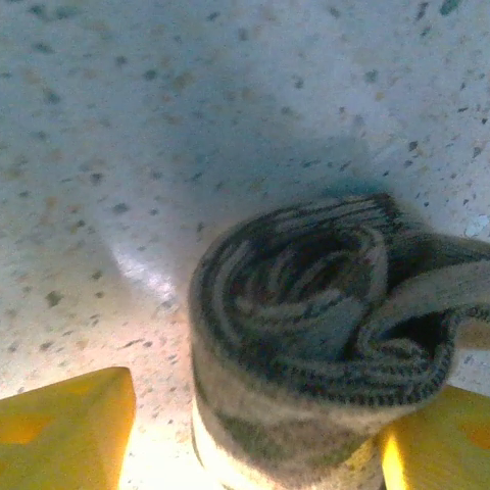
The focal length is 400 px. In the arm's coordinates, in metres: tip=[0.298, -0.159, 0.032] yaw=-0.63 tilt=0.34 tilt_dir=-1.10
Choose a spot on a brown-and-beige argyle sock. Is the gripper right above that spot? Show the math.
Brown-and-beige argyle sock: at (317, 306)
Where the gripper would land: (251, 390)
Offset right in the image ≈ 0.011 m
Offset up in the image ≈ 0.029 m
Image right, in the arm's axes = (cos(yaw), sin(yaw)) = (cos(-0.63), sin(-0.63)) = (0.808, -0.589)
Image up, in the arm's axes = (-sin(yaw), cos(yaw)) = (0.589, 0.808)
Move = offset right × image right + offset up × image up = 0.011 × (0.808, -0.589) + 0.029 × (0.589, 0.808) = (0.026, 0.017) m
New position = tip + move = (0.298, -0.159) + (0.026, 0.017) = (0.324, -0.142) m
Distance to move = √(0.026² + 0.017²) = 0.031 m
Lined up (within 0.02 m)? 0.031 ≥ 0.02, so no
